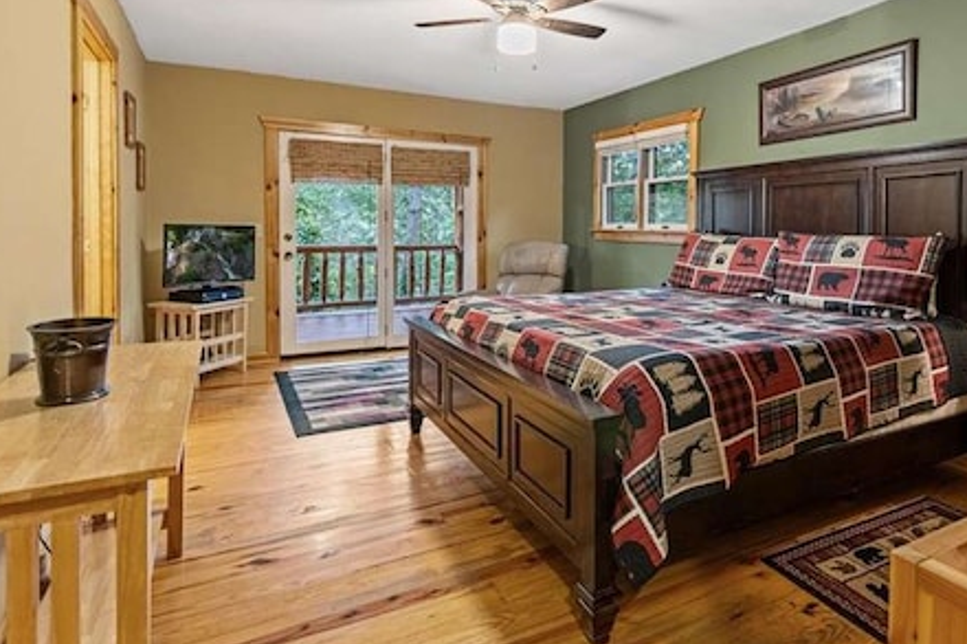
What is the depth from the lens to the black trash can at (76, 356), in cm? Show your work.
Edge pixels: (71, 317), (71, 404)
Physical size across the line of sight: about 20.4 cm
Size in the image = 404 - 317 = 87 px
Focal length: about 600 px
Distance = focal length * physical size / size in the image = 600 * 20.4 / 87 = 140.7 cm
